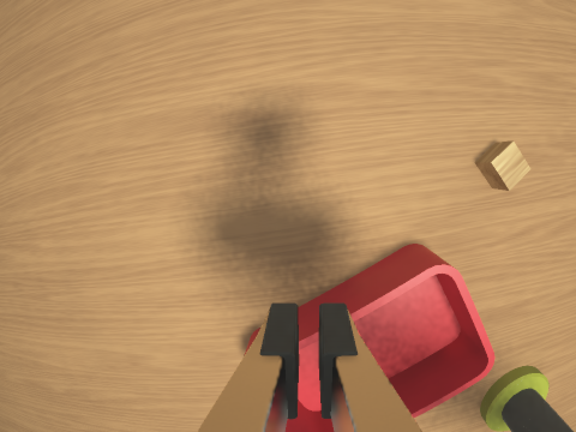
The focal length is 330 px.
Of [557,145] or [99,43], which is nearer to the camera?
[557,145]

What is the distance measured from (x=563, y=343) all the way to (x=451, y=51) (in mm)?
353

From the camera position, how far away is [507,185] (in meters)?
0.219

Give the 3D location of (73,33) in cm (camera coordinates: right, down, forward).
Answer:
(-23.4, -19.1, 25.7)

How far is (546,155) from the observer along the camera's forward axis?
23.8 centimetres

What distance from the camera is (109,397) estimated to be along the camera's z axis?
318mm

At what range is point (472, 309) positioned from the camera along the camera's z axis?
7.96 inches

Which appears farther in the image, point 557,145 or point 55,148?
point 55,148

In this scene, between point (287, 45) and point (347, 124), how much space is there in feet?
0.279

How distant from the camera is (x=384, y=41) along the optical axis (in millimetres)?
239

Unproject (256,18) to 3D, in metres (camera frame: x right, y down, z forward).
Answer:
(-0.031, -0.169, 0.244)

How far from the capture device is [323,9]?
238 mm

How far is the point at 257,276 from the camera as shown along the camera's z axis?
27.7cm

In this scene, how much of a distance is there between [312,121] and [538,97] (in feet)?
0.729

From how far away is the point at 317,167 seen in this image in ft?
0.850

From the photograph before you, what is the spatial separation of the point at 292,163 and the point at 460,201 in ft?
0.486

